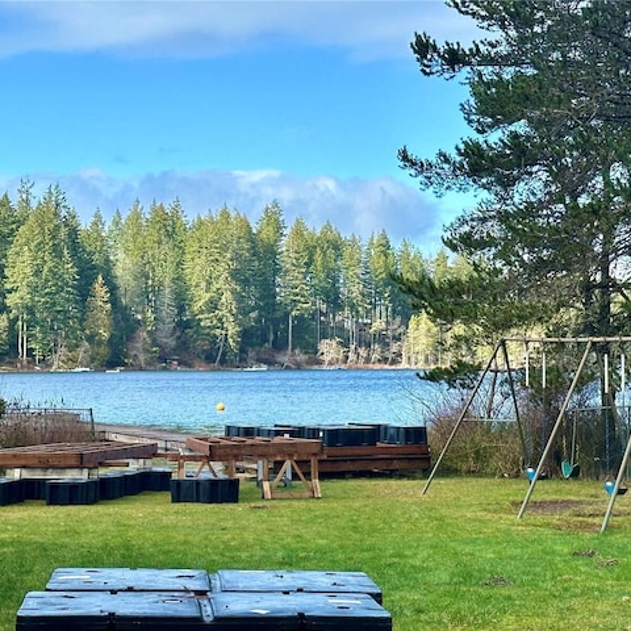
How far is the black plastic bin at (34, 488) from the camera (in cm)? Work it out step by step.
Opposite edges: (22, 486), (46, 486)
Actual span: about 31.0 cm
Apparent span = 46 - 22 = 24 px
Focal length: about 1200 px
Depth = focal length * actual span / apparent span = 1200 * 31.0 / 24 = 1550.0 cm
